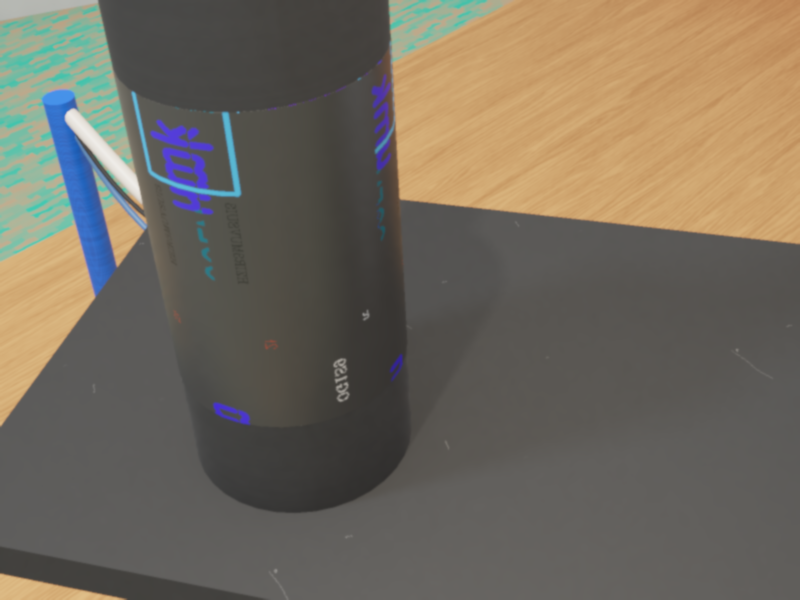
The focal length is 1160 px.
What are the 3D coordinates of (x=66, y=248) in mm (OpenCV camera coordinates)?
(-312, -48, 1080)

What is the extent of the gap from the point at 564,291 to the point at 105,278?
477 millimetres

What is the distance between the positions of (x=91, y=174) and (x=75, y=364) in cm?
38.5

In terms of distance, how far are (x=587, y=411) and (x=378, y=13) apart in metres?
0.177

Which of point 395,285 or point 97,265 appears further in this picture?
point 97,265

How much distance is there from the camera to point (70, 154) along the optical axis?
78.2 cm

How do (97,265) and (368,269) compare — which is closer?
(368,269)

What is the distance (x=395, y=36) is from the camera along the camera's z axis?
3373 mm

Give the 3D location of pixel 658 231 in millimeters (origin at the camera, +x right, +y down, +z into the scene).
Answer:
(110, -29, 494)

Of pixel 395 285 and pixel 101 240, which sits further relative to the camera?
pixel 101 240

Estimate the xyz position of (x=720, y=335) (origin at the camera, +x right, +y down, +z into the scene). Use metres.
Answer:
(0.122, 0.014, 0.440)

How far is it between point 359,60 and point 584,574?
6.77 inches

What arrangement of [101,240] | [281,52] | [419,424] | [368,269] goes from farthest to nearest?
[101,240] > [419,424] > [368,269] > [281,52]

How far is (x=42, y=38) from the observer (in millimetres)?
3465

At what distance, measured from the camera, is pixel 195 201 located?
12.08 inches

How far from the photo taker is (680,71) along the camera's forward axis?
129.4 cm

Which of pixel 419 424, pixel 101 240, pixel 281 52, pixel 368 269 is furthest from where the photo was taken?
pixel 101 240

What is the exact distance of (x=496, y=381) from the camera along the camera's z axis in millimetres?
425

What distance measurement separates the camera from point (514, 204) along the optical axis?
110.4 centimetres

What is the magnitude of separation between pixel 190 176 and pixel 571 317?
7.76 inches

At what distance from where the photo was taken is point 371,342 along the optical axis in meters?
0.350

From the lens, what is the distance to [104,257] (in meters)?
0.839

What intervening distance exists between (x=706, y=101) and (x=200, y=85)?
1041 millimetres
